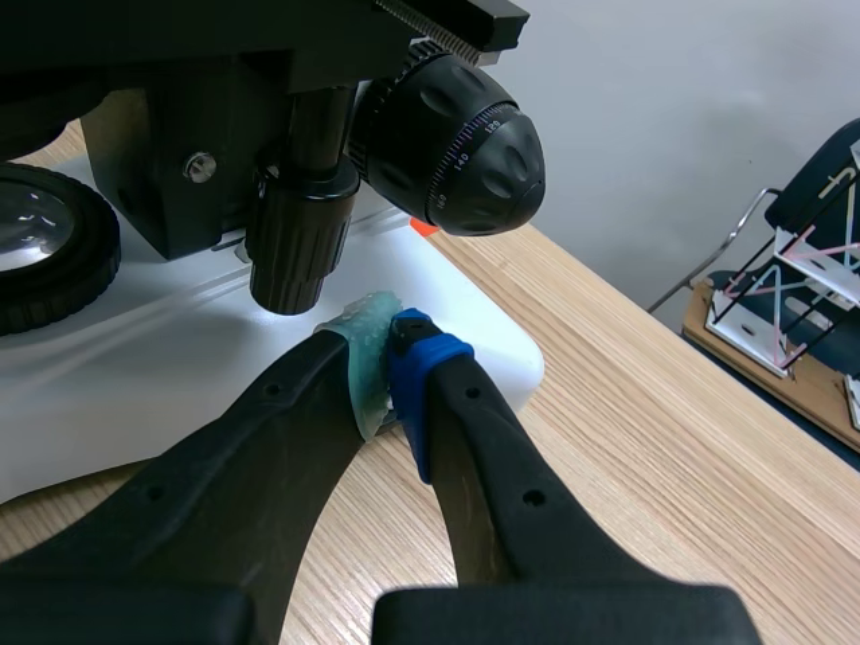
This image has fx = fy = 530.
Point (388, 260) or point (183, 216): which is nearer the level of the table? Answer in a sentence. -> It's point (388, 260).
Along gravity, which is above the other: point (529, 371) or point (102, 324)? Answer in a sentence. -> It's point (102, 324).
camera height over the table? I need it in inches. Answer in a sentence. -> The camera is at 8.4 in.
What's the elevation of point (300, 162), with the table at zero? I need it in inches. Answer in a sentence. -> Its height is 5.5 in.
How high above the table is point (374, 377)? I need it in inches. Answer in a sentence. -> Its height is 4.7 in.
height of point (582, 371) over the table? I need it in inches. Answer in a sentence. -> Its height is 0.0 in.
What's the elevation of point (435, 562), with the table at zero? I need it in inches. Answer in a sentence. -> Its height is 0.0 in.
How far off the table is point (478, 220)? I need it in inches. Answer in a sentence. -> Its height is 4.7 in.
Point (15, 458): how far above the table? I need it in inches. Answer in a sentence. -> Its height is 1.6 in.
